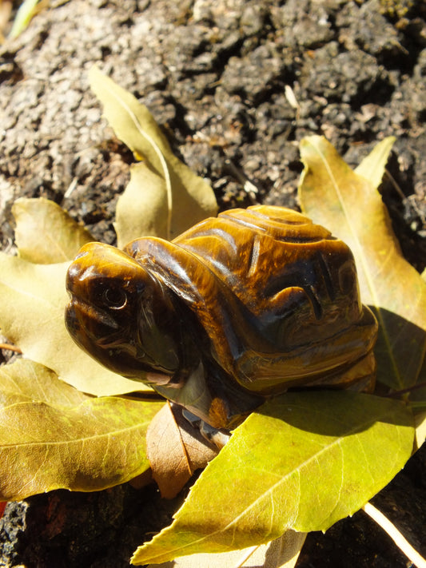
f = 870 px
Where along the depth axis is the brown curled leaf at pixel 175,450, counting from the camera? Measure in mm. 137 mm
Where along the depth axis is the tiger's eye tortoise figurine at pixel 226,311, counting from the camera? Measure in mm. 123 mm
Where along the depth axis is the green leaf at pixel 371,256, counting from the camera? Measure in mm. 154 mm
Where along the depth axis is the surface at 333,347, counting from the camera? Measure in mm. 132 mm
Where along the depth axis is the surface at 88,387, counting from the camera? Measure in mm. 145 mm
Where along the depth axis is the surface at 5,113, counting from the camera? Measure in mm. 199 mm
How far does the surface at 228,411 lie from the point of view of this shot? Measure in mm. 131 mm
